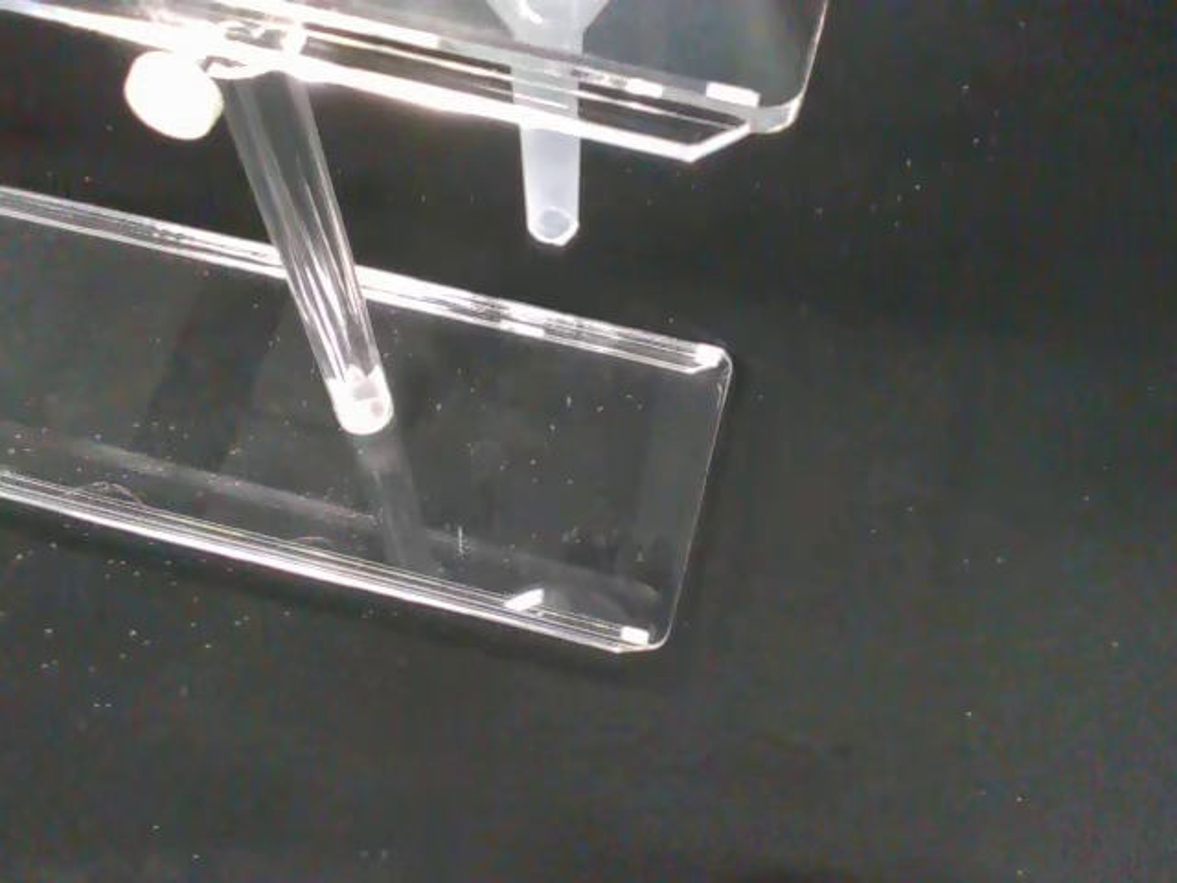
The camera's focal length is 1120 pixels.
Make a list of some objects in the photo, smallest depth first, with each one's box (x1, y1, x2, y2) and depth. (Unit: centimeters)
- white round cap: [123, 52, 224, 140]; 17.9 cm
- translucent plastic funnel: [487, 0, 609, 247]; 20.2 cm
- clear acrylic rack: [0, 0, 826, 651]; 32.8 cm

